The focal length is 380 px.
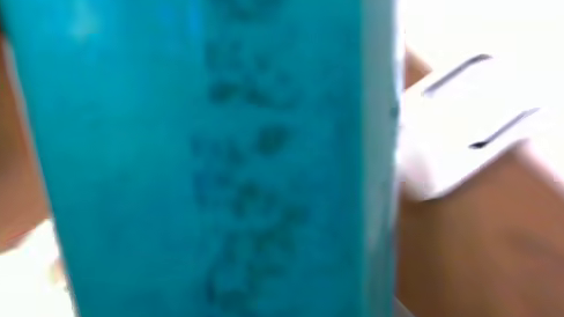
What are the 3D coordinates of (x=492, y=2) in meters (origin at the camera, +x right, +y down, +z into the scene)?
(0.199, -0.147, 0.371)

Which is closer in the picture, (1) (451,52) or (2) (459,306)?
(2) (459,306)

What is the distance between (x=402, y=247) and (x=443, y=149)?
89mm

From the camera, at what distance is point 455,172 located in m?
0.303

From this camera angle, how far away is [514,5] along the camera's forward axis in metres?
0.357

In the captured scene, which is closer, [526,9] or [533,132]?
[526,9]

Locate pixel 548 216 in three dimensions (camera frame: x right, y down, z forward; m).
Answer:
(0.257, 0.057, 0.380)

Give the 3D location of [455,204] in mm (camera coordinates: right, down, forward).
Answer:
(164, 43, 366)

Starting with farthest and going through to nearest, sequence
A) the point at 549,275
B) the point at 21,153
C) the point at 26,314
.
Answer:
the point at 549,275 > the point at 21,153 > the point at 26,314

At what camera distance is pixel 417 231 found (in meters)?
0.342

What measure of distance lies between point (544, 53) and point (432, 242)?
19.8 centimetres

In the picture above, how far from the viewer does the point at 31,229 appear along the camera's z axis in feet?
0.890

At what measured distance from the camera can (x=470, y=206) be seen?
36.8 centimetres

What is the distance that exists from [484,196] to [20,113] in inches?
17.42

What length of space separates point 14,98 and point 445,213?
0.411 meters

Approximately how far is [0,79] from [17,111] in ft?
0.145

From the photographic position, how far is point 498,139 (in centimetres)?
31.4

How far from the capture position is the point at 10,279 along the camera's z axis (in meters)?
0.220

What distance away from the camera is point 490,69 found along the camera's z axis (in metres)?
0.396

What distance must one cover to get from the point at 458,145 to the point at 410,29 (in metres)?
0.195

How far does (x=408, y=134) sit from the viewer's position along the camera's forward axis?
322mm

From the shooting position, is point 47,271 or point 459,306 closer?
point 47,271

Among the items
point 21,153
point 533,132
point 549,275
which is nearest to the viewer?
point 21,153
